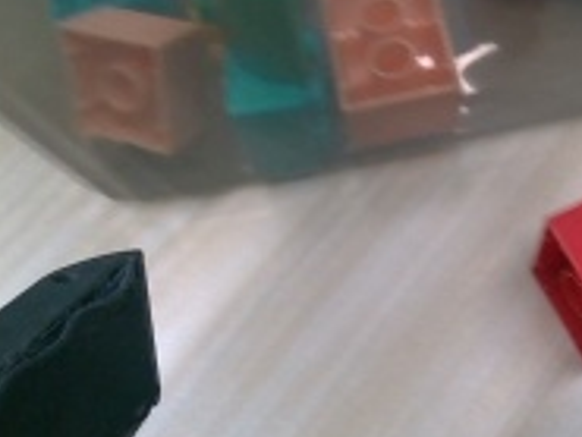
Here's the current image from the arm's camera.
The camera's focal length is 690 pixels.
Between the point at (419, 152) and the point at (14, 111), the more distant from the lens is the point at (419, 152).
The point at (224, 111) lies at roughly 17 centimetres from the camera.
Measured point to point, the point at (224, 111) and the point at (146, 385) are 9 centimetres apart.
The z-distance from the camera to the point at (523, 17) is 14 centimetres.
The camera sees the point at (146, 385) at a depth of 9 centimetres.
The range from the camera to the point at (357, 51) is 15 centimetres.
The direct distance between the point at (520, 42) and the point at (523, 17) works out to 1 centimetre.
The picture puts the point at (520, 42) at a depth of 15 centimetres.
